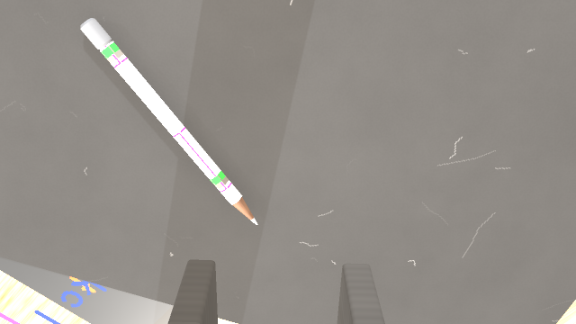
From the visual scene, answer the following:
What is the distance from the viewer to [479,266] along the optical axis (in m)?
0.26

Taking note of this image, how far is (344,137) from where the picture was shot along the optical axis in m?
0.23

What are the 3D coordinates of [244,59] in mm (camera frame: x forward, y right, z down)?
(213, -20, -46)

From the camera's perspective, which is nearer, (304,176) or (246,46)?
(246,46)

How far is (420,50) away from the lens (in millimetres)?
211

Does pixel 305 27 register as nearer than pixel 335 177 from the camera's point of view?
Yes

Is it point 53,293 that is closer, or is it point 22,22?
point 22,22

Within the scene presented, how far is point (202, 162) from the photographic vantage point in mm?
226

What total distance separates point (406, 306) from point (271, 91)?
0.15 meters

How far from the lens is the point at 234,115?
0.734 ft

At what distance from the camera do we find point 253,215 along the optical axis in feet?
0.81

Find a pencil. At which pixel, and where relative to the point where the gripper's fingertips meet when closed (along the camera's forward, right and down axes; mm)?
[163, 113], offset (65, -54, -65)

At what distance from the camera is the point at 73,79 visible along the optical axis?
0.710ft

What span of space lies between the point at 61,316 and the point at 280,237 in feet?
0.46

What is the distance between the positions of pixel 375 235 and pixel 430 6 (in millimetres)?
118

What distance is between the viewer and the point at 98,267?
0.26 metres

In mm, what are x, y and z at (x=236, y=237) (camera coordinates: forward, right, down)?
(252, -28, 40)

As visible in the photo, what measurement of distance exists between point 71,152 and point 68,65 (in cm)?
4.4
